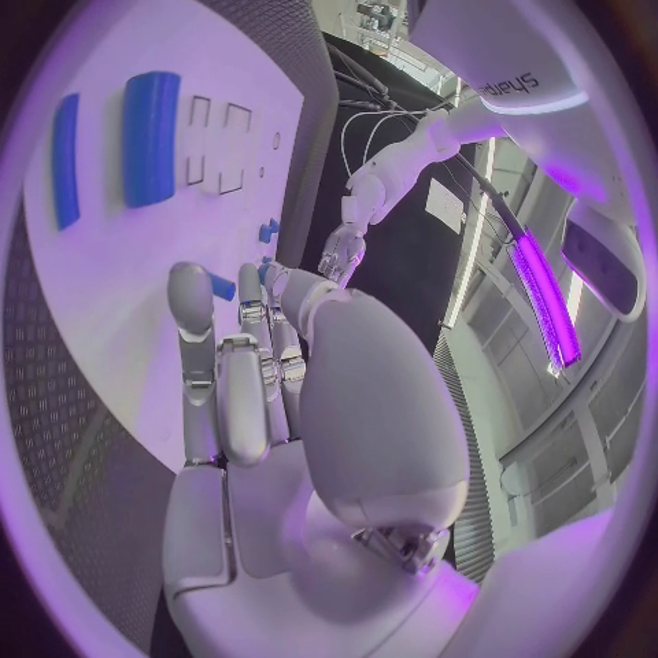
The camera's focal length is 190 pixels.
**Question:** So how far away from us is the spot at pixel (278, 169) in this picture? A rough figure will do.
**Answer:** Approximately 27 centimeters.

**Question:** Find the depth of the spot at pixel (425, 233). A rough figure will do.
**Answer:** Approximately 97 centimeters.

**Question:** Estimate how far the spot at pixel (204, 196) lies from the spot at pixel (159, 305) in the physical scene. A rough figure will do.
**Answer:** Approximately 9 centimeters.

